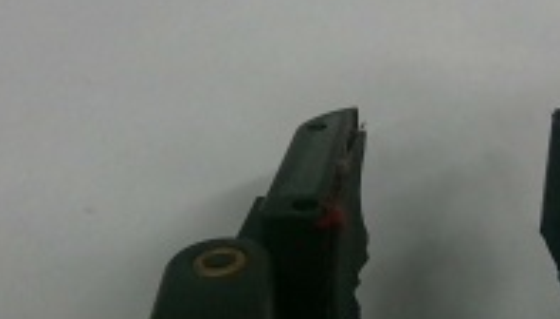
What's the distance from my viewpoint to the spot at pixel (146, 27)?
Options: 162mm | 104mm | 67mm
162mm
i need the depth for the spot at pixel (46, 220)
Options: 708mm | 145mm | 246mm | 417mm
145mm
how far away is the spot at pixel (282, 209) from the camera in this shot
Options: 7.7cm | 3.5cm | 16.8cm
7.7cm
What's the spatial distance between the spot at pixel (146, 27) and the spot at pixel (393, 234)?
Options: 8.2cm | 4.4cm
8.2cm
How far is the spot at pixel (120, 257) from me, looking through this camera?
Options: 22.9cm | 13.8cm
13.8cm
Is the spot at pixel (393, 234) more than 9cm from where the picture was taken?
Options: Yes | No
Yes
